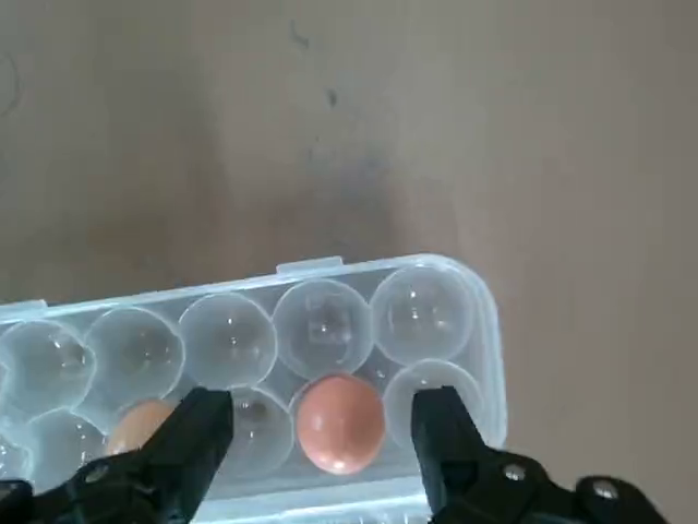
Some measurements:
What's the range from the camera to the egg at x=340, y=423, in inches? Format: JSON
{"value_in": 7.4}
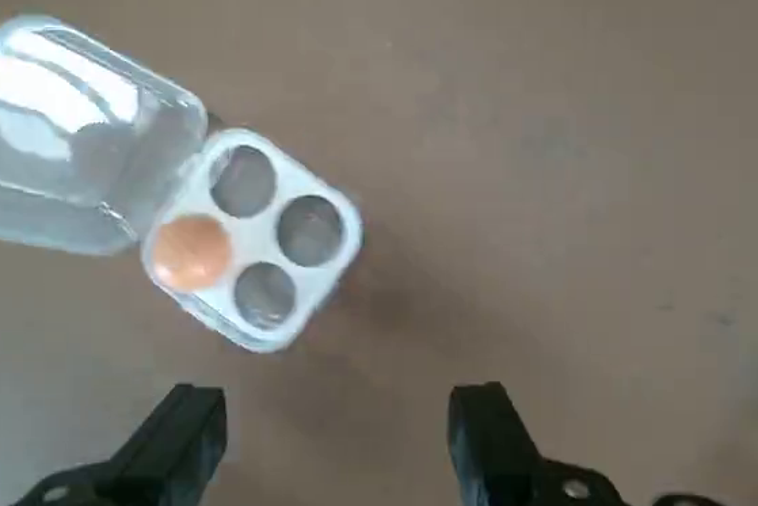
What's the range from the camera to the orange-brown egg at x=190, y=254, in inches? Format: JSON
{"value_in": 10.8}
